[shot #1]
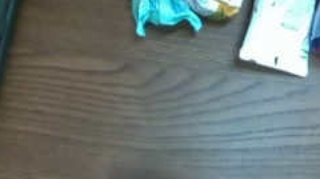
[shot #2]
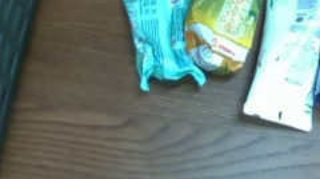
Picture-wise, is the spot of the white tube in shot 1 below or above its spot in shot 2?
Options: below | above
above

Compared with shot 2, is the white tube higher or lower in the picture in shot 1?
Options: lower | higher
higher

